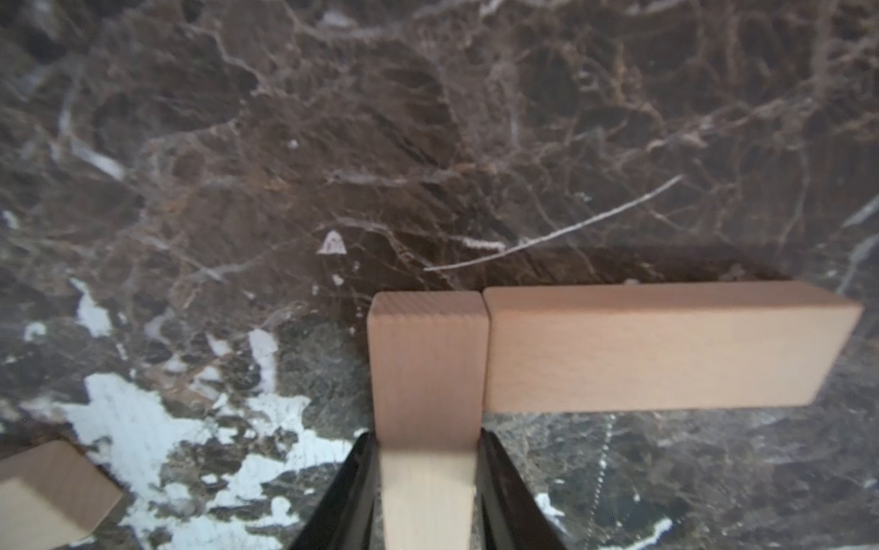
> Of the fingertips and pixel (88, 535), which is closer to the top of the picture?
the fingertips
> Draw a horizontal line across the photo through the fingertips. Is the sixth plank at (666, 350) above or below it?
above
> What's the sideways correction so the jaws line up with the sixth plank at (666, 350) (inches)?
right 2.3
